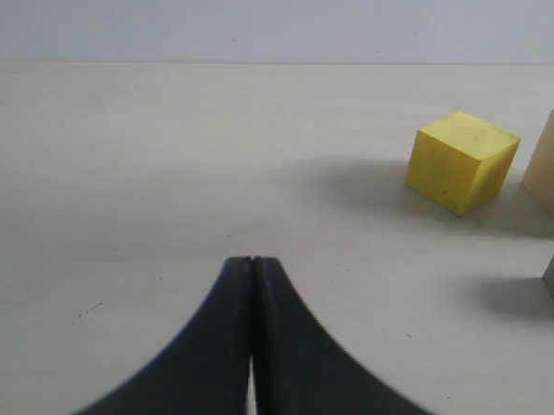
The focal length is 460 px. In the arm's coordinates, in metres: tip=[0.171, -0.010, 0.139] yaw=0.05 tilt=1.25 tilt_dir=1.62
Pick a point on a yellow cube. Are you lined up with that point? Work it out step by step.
Yellow cube: pixel (462, 158)
Spot straight below the gripper: below the image
Gap right in the image ≈ 0.167 m
Gap up in the image ≈ 0.223 m
Image right, in the arm's axes = (cos(yaw), sin(yaw)) = (cos(0.05), sin(0.05)) = (0.999, 0.050)
Image up, in the arm's axes = (-sin(yaw), cos(yaw)) = (-0.050, 0.999)
Move = gap right · image right + gap up · image up = 0.167 · (0.999, 0.050) + 0.223 · (-0.050, 0.999) = (0.156, 0.231) m
New position = tip + move = (0.171, -0.010) + (0.156, 0.231) = (0.327, 0.221) m
Distance to move = √(0.156² + 0.231²) = 0.279 m
Lined up (within 0.02 m)? 0.279 ≥ 0.02, so no
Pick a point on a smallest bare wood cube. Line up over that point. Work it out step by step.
Smallest bare wood cube: pixel (539, 179)
Spot straight below the gripper: below the image
Gap right in the image ≈ 0.257 m
Gap up in the image ≈ 0.246 m
Image right, in the arm's axes = (cos(yaw), sin(yaw)) = (cos(0.05), sin(0.05)) = (0.999, 0.050)
Image up, in the arm's axes = (-sin(yaw), cos(yaw)) = (-0.050, 0.999)
Move = gap right · image right + gap up · image up = 0.257 · (0.999, 0.050) + 0.246 · (-0.050, 0.999) = (0.244, 0.259) m
New position = tip + move = (0.171, -0.010) + (0.244, 0.259) = (0.415, 0.249) m
Distance to move = √(0.244² + 0.259²) = 0.356 m
Lined up before the move (within 0.02 m)? 0.356 ≥ 0.02, so no
